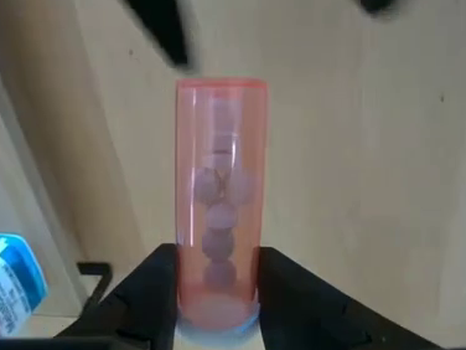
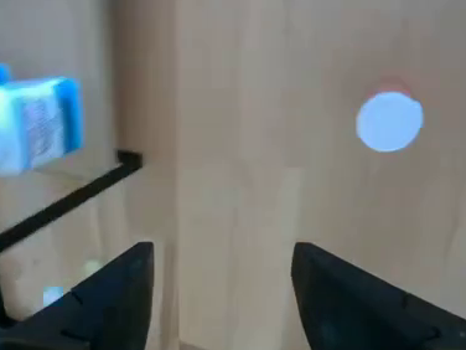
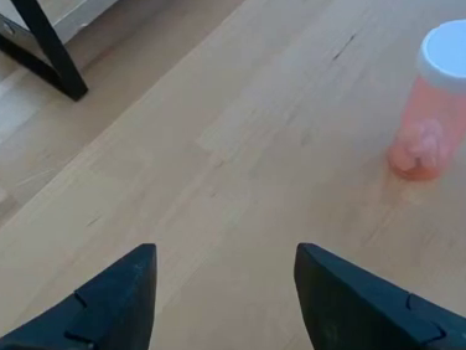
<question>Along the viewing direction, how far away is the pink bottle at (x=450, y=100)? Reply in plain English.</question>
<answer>Relative to the camera, the pink bottle at (x=450, y=100) sits at a depth of 14.7 centimeters.</answer>
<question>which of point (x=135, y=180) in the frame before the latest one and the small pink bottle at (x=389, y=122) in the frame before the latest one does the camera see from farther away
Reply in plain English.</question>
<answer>Comparing point (x=135, y=180) in the frame before the latest one with the small pink bottle at (x=389, y=122) in the frame before the latest one, the object at greater depth is point (x=135, y=180) in the frame before the latest one.</answer>
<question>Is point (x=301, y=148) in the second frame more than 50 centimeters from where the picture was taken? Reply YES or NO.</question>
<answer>NO</answer>
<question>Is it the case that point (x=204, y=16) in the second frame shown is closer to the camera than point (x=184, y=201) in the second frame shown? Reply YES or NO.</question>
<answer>YES</answer>
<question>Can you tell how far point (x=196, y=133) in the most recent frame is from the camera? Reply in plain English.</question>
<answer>The camera sees point (x=196, y=133) in the most recent frame at a depth of 21.6 centimeters.</answer>
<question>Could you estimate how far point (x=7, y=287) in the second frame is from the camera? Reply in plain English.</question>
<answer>In camera coordinates, point (x=7, y=287) in the second frame has a depth of 44.2 centimeters.</answer>
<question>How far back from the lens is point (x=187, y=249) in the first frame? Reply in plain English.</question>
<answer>Point (x=187, y=249) in the first frame is at a depth of 9.9 centimeters.</answer>
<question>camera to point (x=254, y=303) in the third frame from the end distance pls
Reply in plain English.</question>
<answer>Looking through the camera, point (x=254, y=303) in the third frame from the end is about 10.0 centimeters away.</answer>
